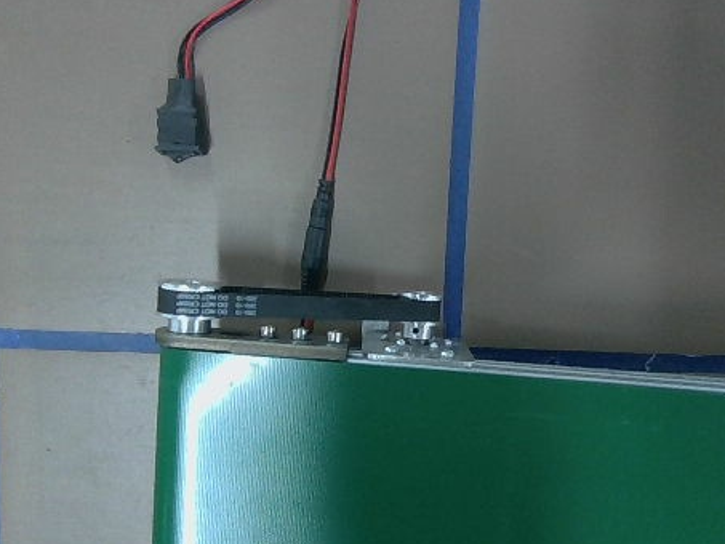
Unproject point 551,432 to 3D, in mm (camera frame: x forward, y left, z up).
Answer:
(313, -81, -69)

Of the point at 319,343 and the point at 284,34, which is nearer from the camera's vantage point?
the point at 319,343

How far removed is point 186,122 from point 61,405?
160 millimetres

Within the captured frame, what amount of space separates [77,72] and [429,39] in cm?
17.3

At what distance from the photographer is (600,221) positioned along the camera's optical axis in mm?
377

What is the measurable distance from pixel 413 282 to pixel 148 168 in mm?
144

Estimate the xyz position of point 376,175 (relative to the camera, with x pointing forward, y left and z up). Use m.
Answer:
(0.378, -0.007, 0.049)

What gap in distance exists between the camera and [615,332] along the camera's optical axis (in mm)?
381

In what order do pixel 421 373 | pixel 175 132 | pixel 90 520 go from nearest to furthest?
pixel 421 373, pixel 175 132, pixel 90 520

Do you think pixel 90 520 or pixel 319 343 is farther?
pixel 90 520

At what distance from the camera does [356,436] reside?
316mm

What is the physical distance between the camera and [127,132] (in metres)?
0.379

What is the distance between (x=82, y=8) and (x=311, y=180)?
0.136 meters

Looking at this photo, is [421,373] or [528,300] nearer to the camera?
[421,373]

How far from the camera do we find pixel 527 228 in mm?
378

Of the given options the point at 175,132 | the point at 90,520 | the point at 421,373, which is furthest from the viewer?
the point at 90,520

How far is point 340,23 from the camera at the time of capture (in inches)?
14.65

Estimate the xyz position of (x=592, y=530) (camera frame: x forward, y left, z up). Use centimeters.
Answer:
(31.5, -10.1, -11.3)

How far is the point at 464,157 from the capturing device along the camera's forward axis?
37.6cm

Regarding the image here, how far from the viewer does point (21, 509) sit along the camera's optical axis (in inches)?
15.60

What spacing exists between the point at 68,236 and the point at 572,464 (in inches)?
10.57

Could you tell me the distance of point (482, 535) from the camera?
0.317 meters

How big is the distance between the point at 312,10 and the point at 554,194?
150 mm
